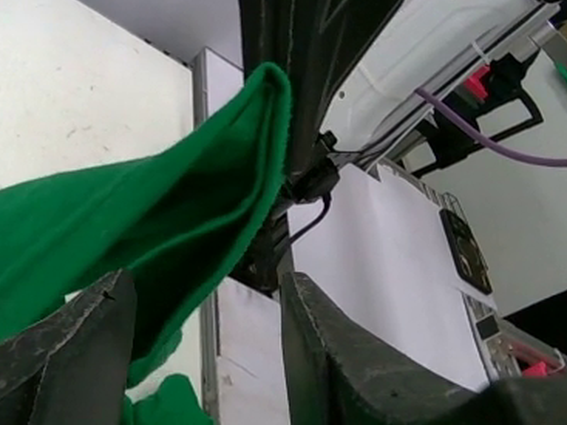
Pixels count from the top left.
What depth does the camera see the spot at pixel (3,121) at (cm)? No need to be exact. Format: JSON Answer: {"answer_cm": 49}
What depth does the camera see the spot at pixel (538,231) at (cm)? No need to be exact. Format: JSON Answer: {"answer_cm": 268}
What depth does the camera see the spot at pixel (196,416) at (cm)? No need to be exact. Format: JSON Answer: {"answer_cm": 42}
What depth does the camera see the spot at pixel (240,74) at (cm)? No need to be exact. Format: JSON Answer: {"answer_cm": 87}
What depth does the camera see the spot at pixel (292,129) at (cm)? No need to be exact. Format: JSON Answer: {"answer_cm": 16}
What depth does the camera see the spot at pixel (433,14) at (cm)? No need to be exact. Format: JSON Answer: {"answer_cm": 49}
